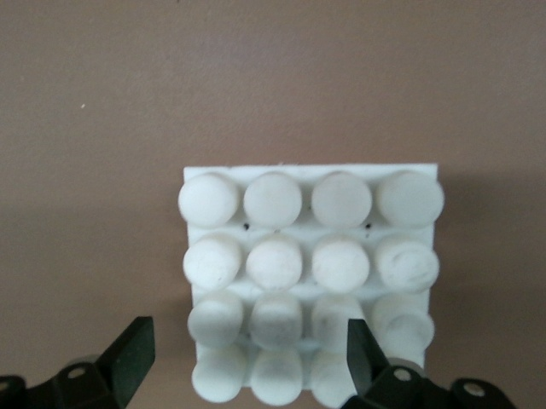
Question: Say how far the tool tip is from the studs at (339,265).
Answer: About 54 millimetres.

